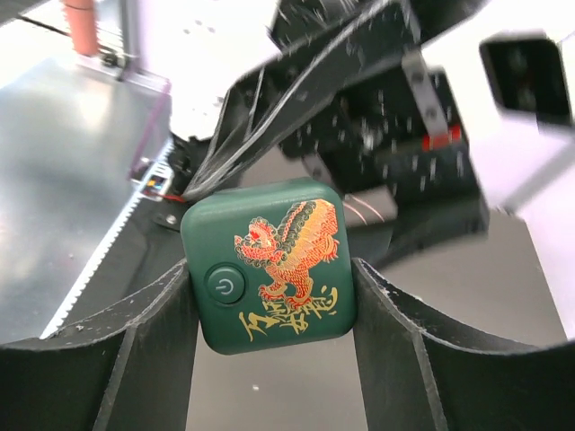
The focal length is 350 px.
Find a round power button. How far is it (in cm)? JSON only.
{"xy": [226, 283], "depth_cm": 11.7}
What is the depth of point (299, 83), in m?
0.15
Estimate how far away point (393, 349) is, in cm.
9.1
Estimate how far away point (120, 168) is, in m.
0.65
